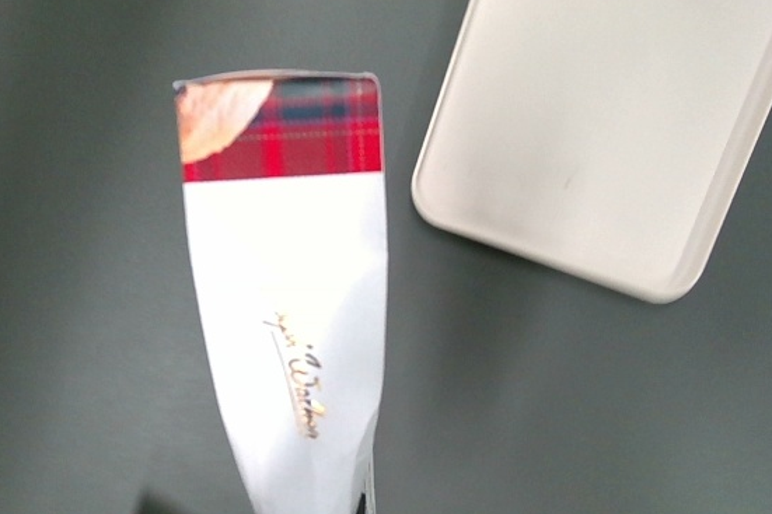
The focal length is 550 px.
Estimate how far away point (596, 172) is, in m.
0.44
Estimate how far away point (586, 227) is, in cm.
45.1
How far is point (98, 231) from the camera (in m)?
0.45
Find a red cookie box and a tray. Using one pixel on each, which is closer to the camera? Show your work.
Red cookie box: pixel (289, 318), depth ≈ 10.8 cm
Tray: pixel (610, 142), depth ≈ 44.0 cm
Depths: 10.8 < 44.0
Answer: red cookie box
